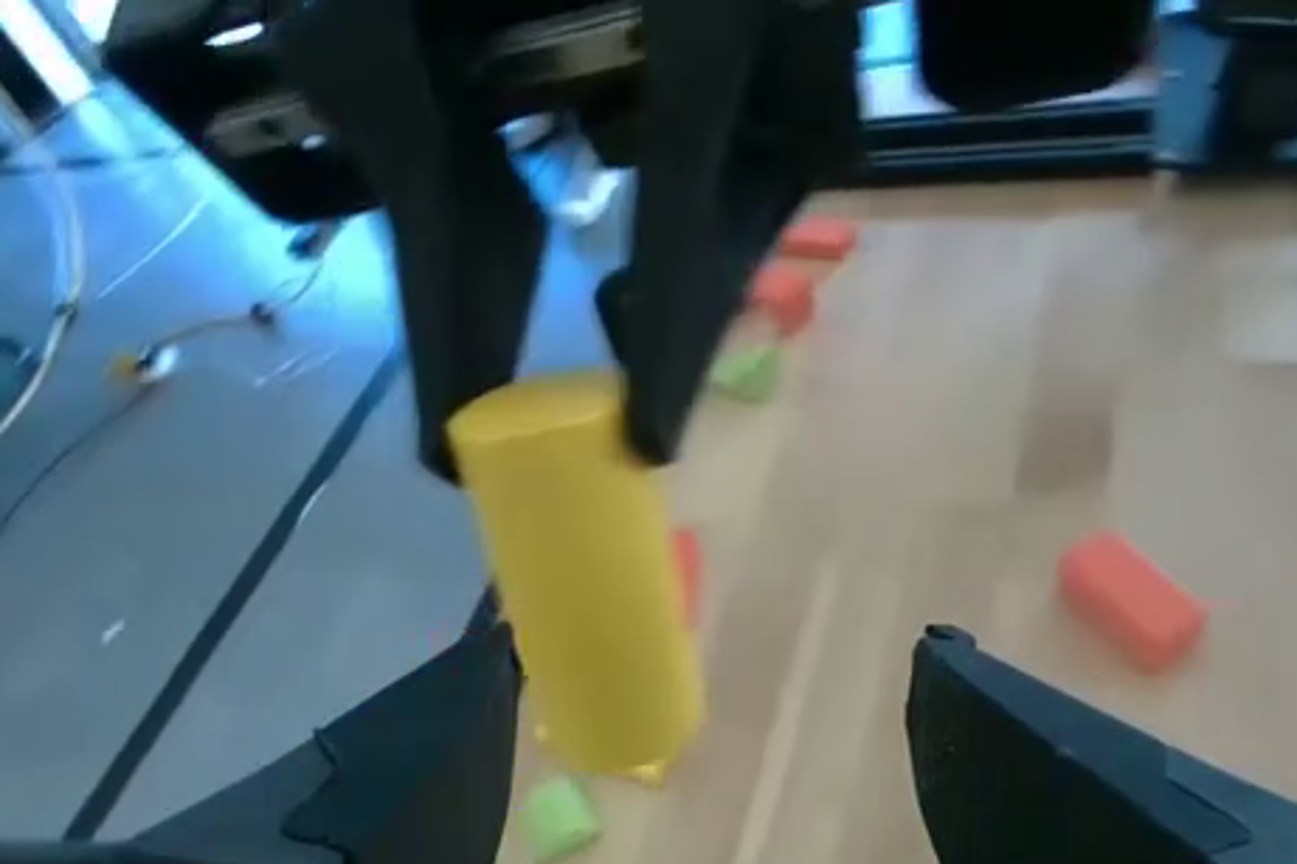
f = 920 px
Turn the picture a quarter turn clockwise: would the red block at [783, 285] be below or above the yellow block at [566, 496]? below
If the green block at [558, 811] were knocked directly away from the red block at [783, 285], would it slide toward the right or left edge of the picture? left
